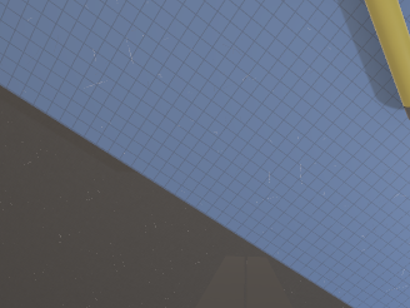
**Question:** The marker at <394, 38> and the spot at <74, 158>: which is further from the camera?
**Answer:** The spot at <74, 158>

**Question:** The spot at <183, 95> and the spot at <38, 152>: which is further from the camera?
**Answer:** The spot at <38, 152>

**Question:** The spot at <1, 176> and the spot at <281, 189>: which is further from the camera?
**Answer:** The spot at <1, 176>

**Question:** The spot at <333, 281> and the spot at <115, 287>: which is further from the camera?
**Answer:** The spot at <115, 287>

